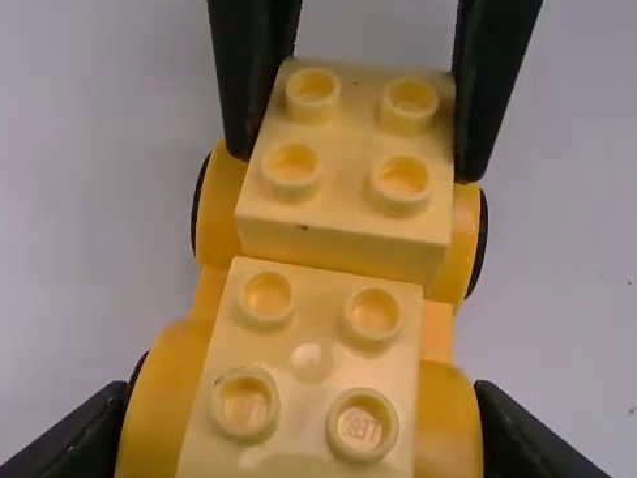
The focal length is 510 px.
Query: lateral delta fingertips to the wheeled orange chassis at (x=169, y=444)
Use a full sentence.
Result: Measured left/right from the fingertips, the wheeled orange chassis at (x=169, y=444) sits 1.9 centimetres left.
